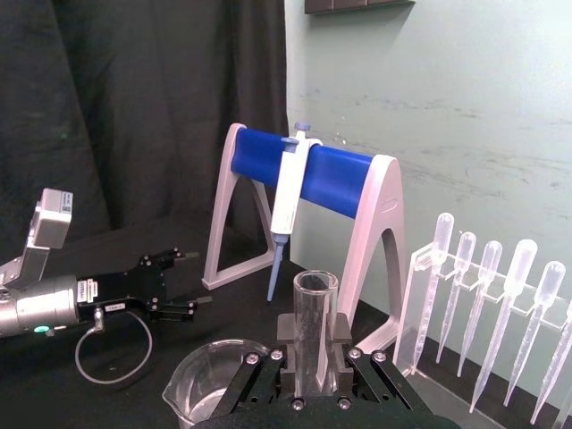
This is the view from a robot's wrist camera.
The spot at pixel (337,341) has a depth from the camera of 0.143 meters.
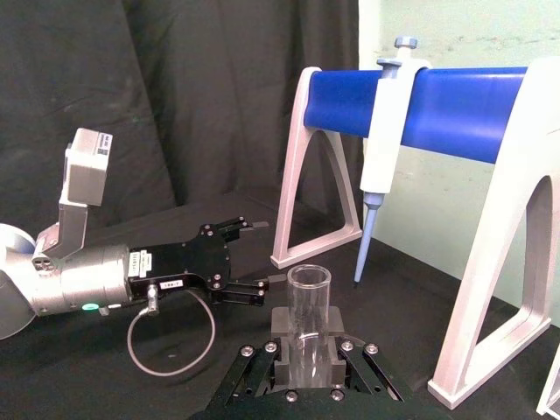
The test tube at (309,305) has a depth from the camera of 0.140 meters.
